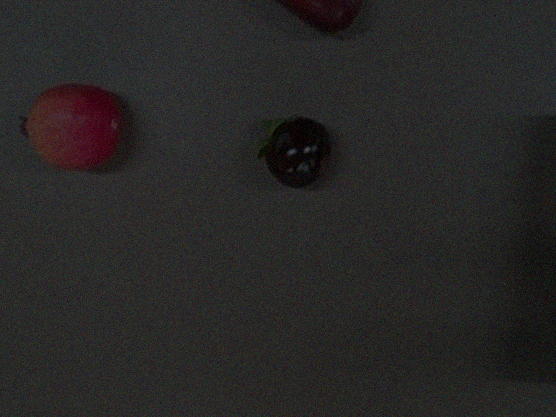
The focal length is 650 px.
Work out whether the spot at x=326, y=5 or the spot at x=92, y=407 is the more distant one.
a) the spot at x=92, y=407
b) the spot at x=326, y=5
a)
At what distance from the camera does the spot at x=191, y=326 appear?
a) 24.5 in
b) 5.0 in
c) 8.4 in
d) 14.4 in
a)
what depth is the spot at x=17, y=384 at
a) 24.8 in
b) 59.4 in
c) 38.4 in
a)
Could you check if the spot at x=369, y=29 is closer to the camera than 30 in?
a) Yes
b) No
a)
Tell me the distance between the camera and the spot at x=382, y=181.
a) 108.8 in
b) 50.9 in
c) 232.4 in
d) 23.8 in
d)
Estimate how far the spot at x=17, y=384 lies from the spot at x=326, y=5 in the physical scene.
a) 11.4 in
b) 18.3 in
b)
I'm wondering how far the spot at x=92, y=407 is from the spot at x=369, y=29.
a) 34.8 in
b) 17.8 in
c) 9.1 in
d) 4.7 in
b)
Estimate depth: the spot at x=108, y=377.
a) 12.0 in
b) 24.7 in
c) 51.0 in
b)
